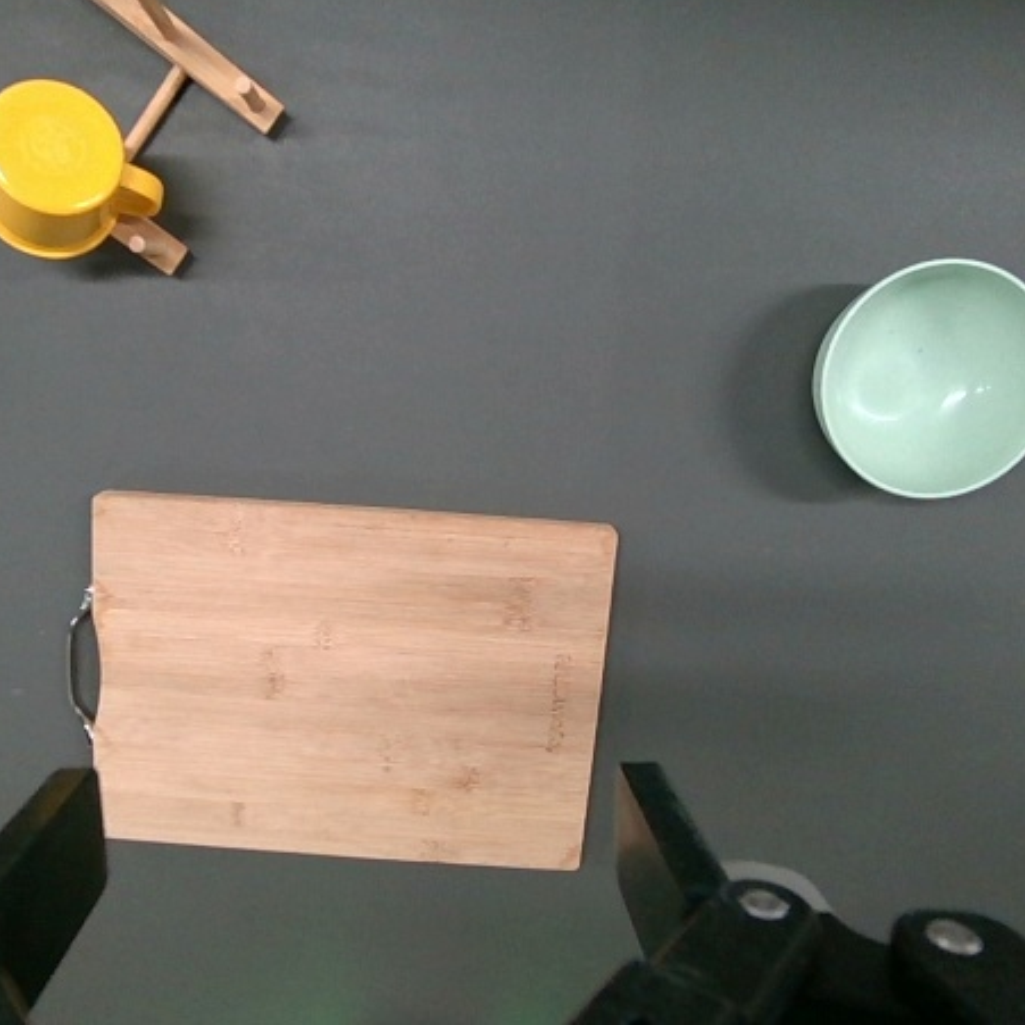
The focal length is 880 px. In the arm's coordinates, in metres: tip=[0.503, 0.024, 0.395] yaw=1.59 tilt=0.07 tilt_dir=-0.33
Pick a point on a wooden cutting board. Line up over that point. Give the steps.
Wooden cutting board: pixel (362, 682)
Going straight down, the gripper lands at: (417, 489)
Offset right in the picture ≈ -0.039 m
Offset up in the picture ≈ -0.126 m
Picture right, in the arm's axes = (cos(yaw), sin(yaw)) = (cos(1.59), sin(1.59)) = (-0.019, 1.000)
Picture up, in the arm's axes = (-sin(yaw), cos(yaw)) = (-1.000, -0.019)
Move = offset right × picture right + offset up × picture up = -0.039 × (-0.019, 1.000) + (-0.126) × (-1.000, -0.019) = (0.127, -0.037) m
Target = tip + move = (0.503, 0.024) + (0.127, -0.037) = (0.630, -0.013) m
Length of the move = √(0.127² + (-0.037)²) = 0.132 m
Lined up already (within 0.02 m)? 0.132 ≥ 0.02, so no
